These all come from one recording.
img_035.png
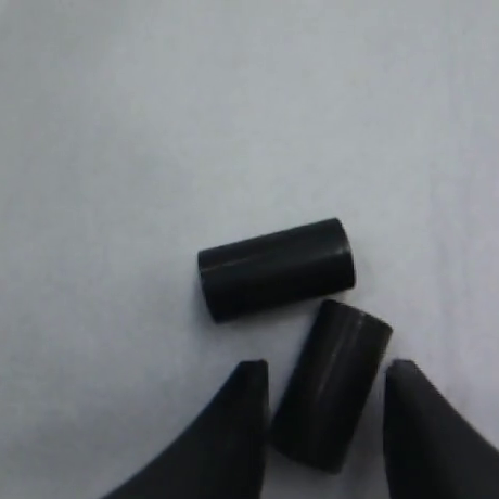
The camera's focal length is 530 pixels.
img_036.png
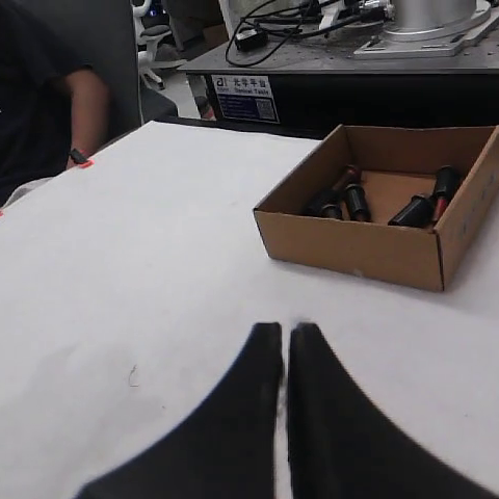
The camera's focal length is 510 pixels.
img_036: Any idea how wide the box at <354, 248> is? 18.3 centimeters
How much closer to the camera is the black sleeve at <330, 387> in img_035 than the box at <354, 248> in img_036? 24.4 centimeters
